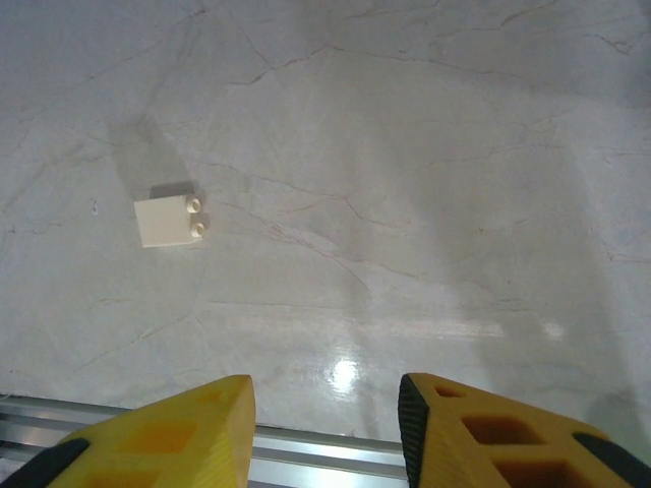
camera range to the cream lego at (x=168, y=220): 26.0 centimetres
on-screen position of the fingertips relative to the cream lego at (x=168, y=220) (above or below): below
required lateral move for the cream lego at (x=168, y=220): left
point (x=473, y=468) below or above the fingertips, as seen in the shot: below
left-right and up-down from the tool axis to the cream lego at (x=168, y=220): 10.2 centimetres left / 2.7 centimetres down
